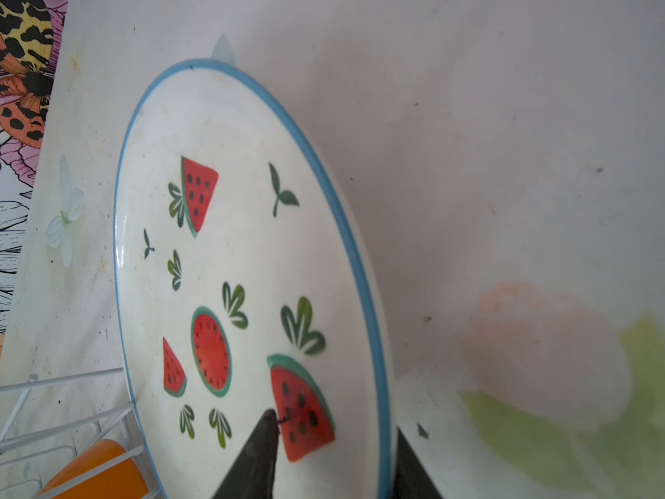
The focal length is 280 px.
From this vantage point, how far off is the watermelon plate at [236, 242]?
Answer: about 5.2 inches
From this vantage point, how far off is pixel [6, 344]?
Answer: about 17.3 inches
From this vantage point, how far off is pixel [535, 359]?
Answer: about 3.6 inches
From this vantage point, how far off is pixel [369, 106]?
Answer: about 4.7 inches
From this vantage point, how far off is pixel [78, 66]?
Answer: about 11.0 inches
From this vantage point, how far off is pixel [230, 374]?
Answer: about 5.5 inches
